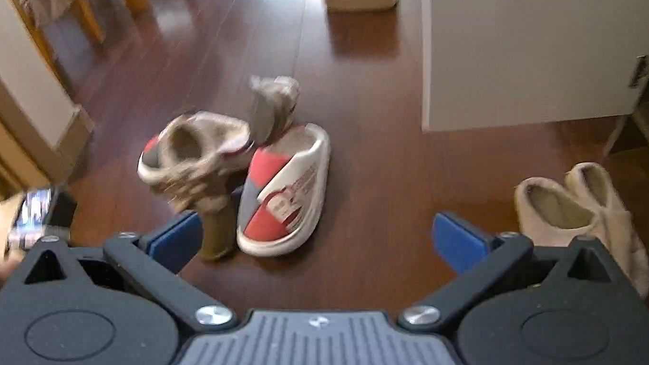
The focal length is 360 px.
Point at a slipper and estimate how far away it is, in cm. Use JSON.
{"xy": [283, 192], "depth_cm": 51.8}
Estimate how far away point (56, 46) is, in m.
1.403
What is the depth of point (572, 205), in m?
0.451
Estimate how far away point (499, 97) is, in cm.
44.7
